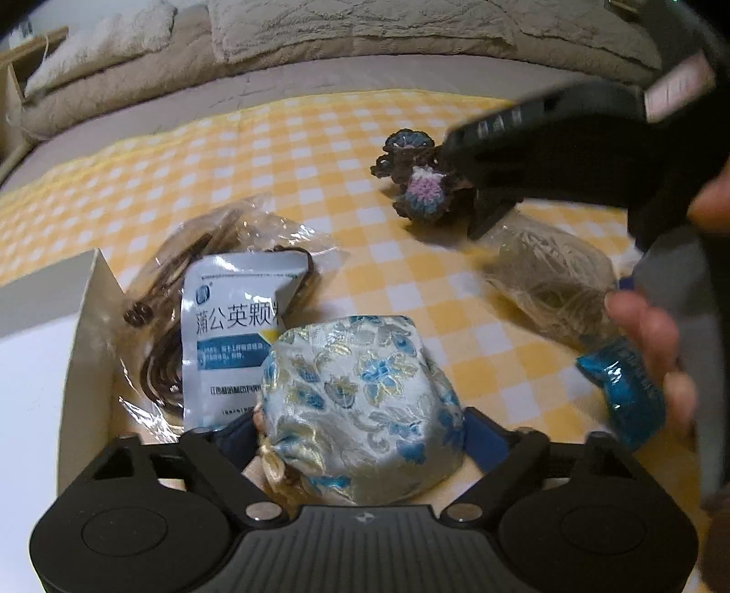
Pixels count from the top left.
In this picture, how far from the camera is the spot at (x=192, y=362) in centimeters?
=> About 14.6 centimeters.
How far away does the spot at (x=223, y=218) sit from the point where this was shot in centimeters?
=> About 22.4 centimeters.
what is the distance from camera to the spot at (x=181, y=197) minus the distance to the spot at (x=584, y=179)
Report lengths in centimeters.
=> About 16.8 centimeters.
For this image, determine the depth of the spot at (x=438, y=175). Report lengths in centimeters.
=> About 19.1 centimeters.
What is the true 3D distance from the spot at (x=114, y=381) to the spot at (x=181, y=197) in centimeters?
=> About 18.3 centimeters.
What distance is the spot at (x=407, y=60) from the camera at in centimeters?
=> About 49.9 centimeters.
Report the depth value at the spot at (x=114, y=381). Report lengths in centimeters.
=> About 16.2 centimeters.
